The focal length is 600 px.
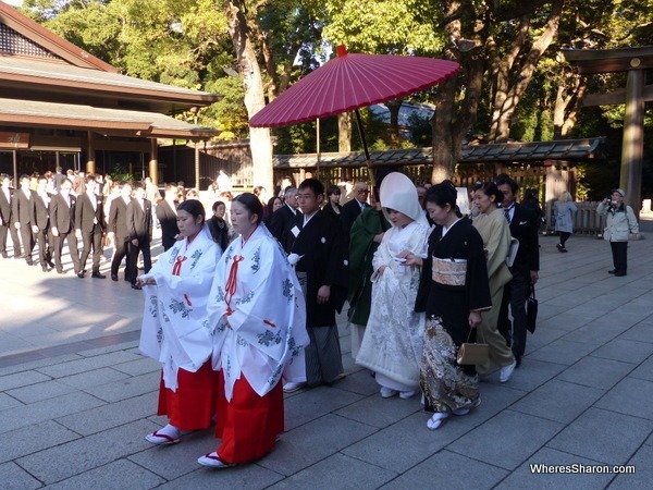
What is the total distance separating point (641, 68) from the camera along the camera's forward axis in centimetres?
1503

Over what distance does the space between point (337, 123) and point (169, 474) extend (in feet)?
75.6

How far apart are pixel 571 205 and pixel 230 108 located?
15.8 metres

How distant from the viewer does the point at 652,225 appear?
19.8m

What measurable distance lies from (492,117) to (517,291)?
19.2m

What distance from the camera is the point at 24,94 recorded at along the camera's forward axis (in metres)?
18.8

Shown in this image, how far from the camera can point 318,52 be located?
46.4ft

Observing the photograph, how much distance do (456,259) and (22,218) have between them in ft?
31.7

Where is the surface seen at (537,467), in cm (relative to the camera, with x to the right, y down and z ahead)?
(116, 123, 334)

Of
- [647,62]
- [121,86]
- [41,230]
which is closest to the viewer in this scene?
[41,230]

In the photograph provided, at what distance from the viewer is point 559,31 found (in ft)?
71.8

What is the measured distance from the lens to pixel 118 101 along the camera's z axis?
69.6 ft

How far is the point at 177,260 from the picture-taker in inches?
150

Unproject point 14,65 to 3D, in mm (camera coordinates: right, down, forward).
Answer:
(-9491, -5450, 18391)

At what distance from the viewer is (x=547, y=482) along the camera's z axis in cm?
318

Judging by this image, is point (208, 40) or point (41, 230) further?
point (208, 40)

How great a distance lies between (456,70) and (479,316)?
1.86 meters

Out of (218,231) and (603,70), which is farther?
(603,70)

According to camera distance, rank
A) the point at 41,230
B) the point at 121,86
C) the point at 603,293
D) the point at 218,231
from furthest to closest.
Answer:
1. the point at 121,86
2. the point at 41,230
3. the point at 603,293
4. the point at 218,231

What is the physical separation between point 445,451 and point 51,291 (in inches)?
277

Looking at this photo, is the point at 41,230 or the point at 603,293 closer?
the point at 603,293

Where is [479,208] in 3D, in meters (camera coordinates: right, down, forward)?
(1.23, -0.29, 4.85)

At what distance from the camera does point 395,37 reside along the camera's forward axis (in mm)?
11445
